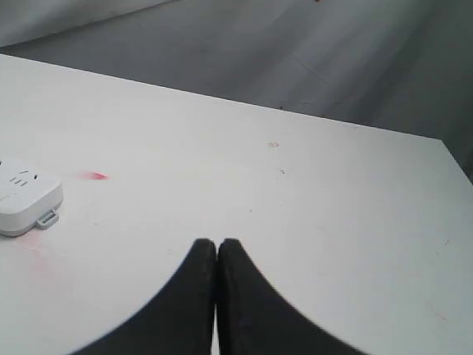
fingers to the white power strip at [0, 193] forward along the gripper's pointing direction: 9.2 in.
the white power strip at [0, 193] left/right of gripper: Left.
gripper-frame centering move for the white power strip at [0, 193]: 7.3 in left, then 2.6 in down.
